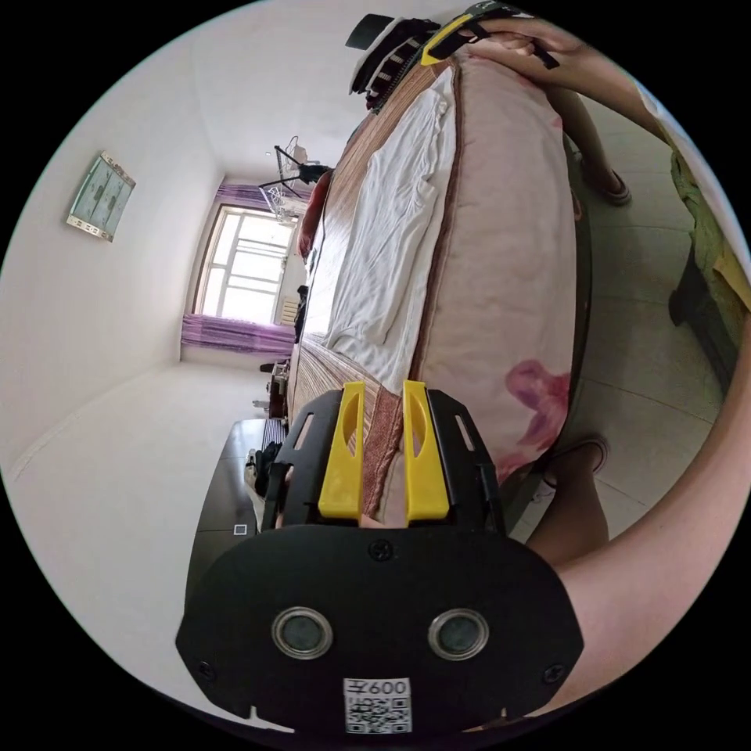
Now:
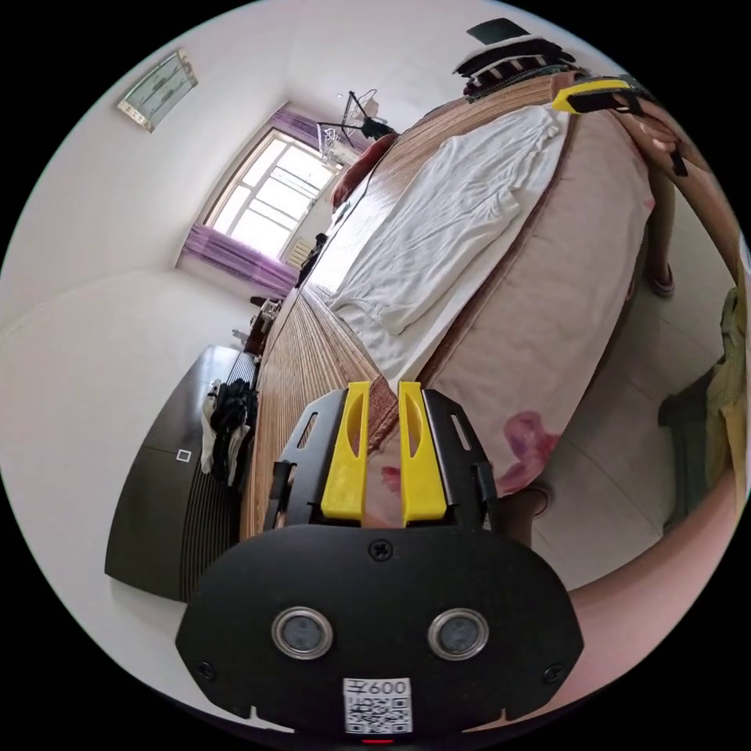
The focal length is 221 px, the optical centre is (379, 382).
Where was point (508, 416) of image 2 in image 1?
[505, 373]
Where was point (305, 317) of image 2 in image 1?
[311, 365]
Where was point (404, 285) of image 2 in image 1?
[375, 300]
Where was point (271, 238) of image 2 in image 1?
[259, 307]
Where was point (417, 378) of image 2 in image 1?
[409, 373]
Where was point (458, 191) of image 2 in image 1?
[392, 200]
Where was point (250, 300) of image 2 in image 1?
[260, 368]
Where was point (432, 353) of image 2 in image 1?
[412, 346]
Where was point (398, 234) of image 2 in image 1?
[359, 259]
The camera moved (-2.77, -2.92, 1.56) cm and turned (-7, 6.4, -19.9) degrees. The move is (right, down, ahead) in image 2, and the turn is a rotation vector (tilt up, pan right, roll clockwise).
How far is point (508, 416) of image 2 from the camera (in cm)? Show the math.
Match in image 1: (505, 373)
Lens distortion: too large to triangulate
Depth ~ 21.0 cm
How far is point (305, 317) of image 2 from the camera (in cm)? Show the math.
Match in image 1: (311, 365)
Lens distortion: small
Without the rotation = (311, 365) rotated by (7, -6.4, 19.9) degrees = (297, 308)
Disparity in y = 308 - 317 = -9 px, too small to triangulate
Depth ~ 86.8 cm
